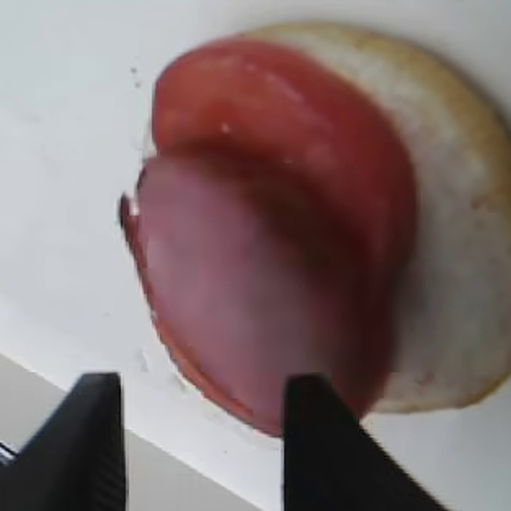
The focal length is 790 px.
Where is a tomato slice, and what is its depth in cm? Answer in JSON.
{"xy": [253, 95], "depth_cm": 13.7}
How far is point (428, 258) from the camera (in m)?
0.144
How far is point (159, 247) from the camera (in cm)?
15.5
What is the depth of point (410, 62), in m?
0.135
